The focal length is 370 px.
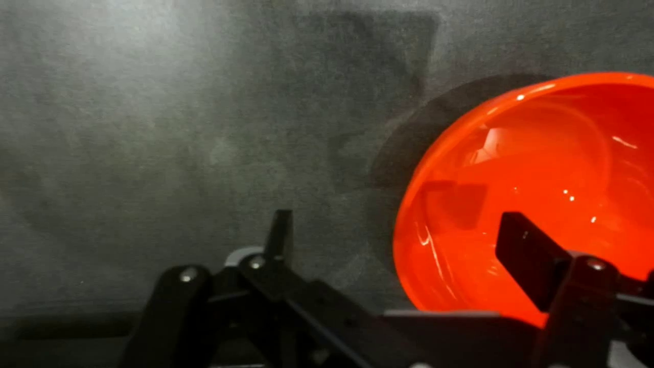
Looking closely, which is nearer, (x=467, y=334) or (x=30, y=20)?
(x=467, y=334)

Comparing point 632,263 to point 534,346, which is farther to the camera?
point 632,263

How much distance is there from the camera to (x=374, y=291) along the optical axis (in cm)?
23.9

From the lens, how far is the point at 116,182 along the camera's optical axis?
205mm

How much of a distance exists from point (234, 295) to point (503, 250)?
0.11 m

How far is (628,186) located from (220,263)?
22.4cm

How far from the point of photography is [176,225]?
0.22 metres

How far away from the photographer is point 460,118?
0.18 meters

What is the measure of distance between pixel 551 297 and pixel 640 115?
0.10 meters

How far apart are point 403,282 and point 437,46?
0.371 ft

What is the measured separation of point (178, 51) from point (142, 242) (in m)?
0.12

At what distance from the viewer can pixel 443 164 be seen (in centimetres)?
18.7

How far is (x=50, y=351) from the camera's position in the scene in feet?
0.75

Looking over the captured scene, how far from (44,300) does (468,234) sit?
0.887ft

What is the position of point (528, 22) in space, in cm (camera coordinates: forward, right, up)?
(16.9, 9.1, 7.3)

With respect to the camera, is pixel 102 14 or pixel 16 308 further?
pixel 16 308

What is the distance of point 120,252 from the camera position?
8.92 inches

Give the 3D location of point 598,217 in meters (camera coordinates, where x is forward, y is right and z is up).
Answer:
(0.197, 0.143, -0.017)

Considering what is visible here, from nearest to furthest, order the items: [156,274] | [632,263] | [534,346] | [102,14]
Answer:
[534,346]
[102,14]
[632,263]
[156,274]

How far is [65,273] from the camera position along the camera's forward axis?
0.23 metres

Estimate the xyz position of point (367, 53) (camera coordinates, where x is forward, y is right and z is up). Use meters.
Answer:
(0.175, 0.018, 0.061)

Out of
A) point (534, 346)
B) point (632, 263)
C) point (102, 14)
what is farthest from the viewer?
point (632, 263)

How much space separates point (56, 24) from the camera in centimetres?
16.8
